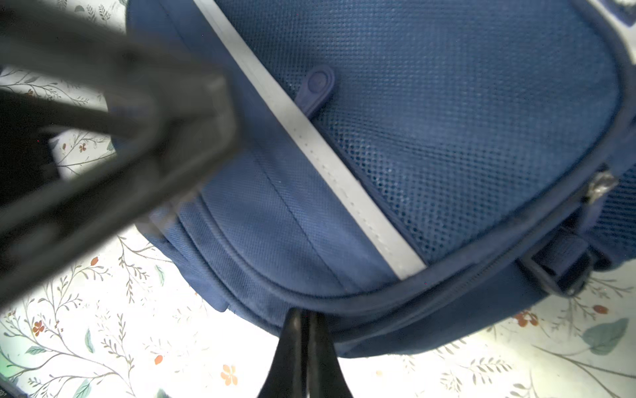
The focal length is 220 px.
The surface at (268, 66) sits 10.1 cm from the camera.
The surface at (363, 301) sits 7.9 cm from the camera.
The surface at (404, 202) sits 7.7 cm from the camera.
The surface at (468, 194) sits 7.1 cm from the camera.
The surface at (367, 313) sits 8.3 cm from the camera.
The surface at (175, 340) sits 22.3 cm from the camera.
